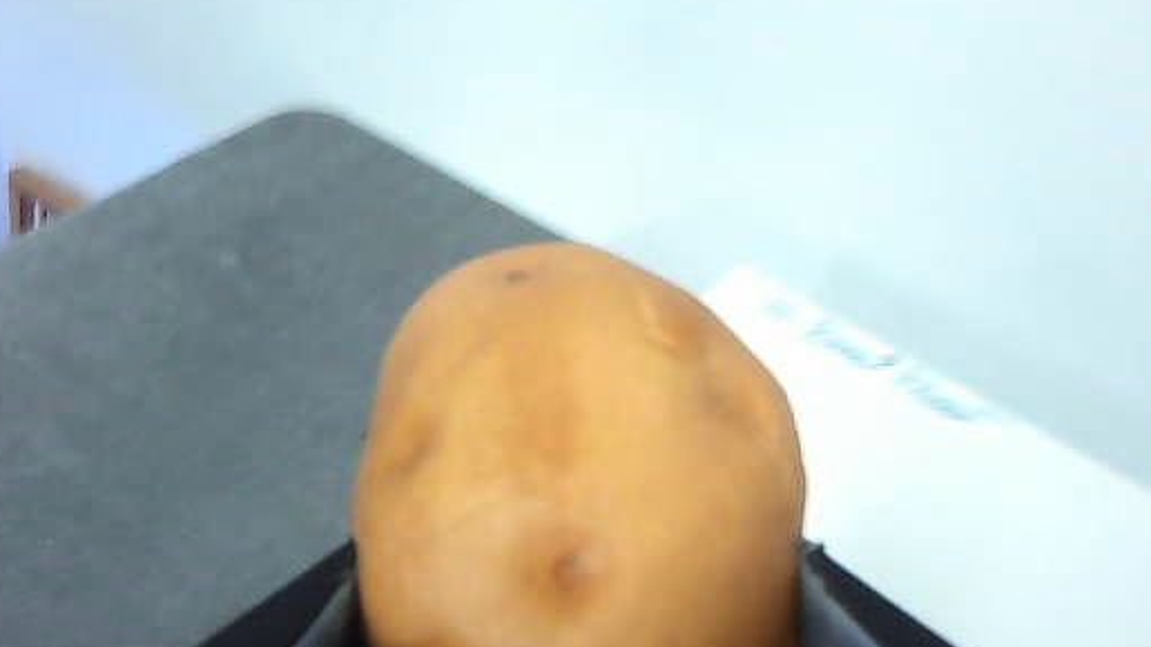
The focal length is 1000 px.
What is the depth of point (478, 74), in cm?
82.3
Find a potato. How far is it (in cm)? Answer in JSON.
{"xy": [581, 487], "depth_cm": 10.2}
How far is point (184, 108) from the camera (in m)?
1.074
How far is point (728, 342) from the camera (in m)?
0.125
